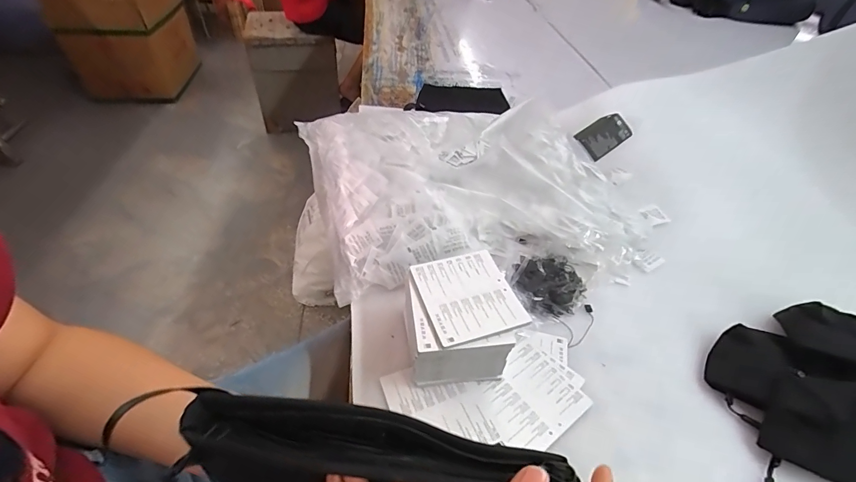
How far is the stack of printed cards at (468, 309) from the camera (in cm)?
40.9
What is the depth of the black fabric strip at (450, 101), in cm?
77.7
